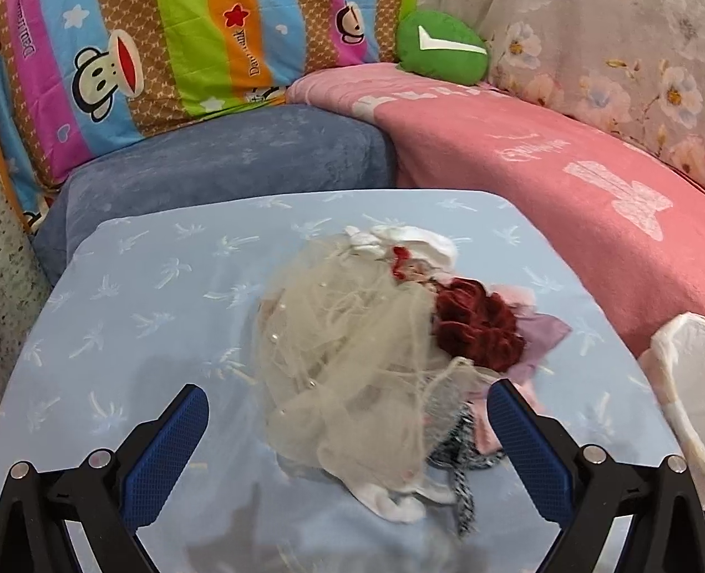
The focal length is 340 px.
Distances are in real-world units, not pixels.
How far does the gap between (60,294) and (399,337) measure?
416 mm

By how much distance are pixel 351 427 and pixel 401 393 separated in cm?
3.5

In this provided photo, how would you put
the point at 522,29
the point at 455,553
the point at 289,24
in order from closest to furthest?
the point at 455,553 → the point at 289,24 → the point at 522,29

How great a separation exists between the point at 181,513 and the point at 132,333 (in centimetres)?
18.1

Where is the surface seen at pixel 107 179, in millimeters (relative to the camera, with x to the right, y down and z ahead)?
(-491, -216, 532)

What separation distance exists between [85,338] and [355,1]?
1.121 m

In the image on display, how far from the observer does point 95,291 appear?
32.2 centimetres

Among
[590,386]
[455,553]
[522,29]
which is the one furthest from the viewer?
[522,29]

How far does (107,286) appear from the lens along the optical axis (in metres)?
0.328

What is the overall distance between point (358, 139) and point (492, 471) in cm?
68.8

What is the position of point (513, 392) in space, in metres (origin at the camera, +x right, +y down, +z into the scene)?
(0.051, 0.033, 0.095)

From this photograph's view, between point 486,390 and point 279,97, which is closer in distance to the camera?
point 486,390

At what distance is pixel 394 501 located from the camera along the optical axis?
0.181m

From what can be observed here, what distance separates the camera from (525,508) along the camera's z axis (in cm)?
17.5

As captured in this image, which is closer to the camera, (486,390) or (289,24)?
(486,390)

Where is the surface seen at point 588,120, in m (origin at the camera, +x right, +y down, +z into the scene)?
(0.774, -0.542, 0.820)

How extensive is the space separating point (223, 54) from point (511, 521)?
101.0cm

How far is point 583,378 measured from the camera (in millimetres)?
251

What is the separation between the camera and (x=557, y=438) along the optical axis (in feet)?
0.236

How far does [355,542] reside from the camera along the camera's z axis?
166 mm

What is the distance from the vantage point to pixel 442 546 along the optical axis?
161 millimetres

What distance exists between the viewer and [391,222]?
0.413 m

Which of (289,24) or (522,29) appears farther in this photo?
(522,29)
